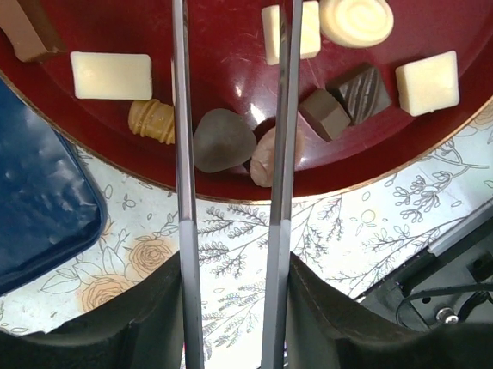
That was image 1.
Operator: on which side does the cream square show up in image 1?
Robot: left
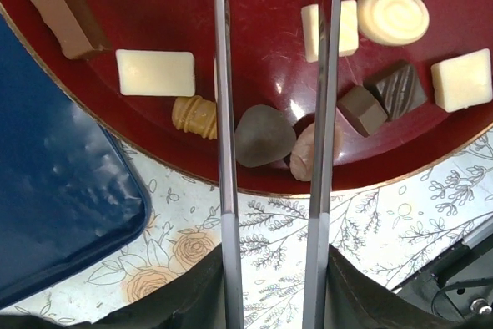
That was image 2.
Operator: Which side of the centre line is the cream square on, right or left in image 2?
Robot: left
